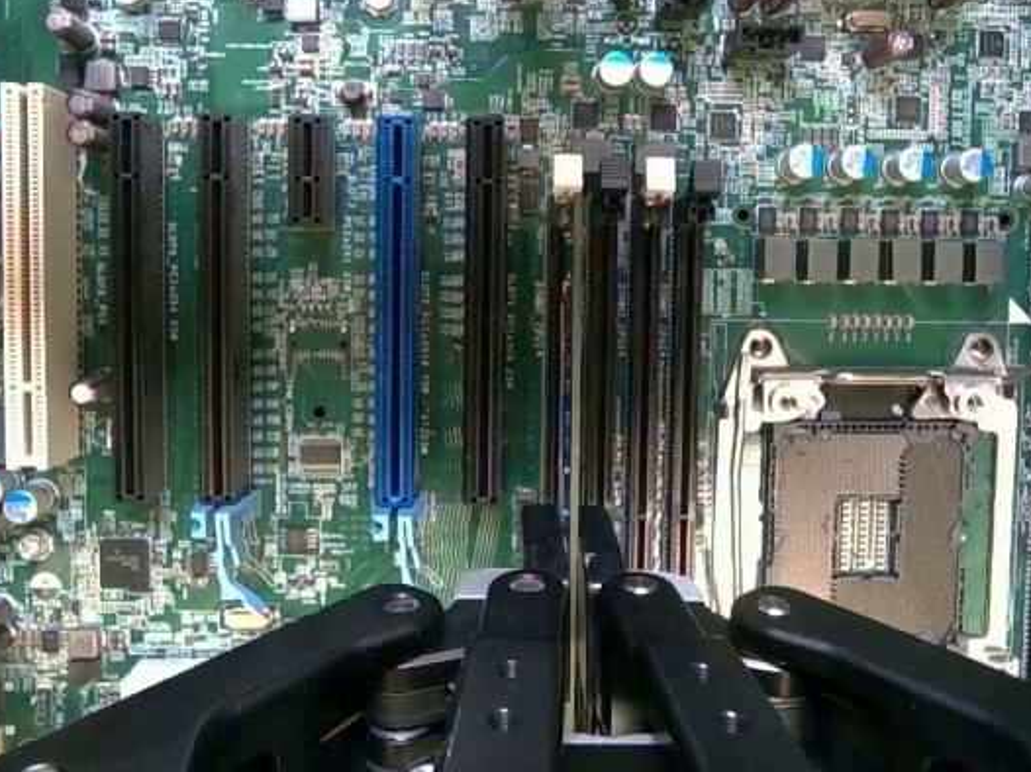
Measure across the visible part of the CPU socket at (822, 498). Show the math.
Physical span ≈ 7.8 cm
Edges: (713, 498), (1016, 500)
Span in pixels = √((1016 − 713)² + (500 − 498)²) = 303 px
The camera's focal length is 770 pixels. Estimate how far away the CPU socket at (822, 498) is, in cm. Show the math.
Distance = focal length × physical span / span in pixels = 770 × 7.8 / 303 = 19.8 cm
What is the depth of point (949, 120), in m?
0.189
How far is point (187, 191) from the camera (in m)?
0.184
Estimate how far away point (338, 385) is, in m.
0.187
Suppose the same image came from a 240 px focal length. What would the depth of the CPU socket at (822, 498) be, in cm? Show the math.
Distance = focal length × physical span / span in pixels = 240 × 7.8 / 303 = 6.2 cm
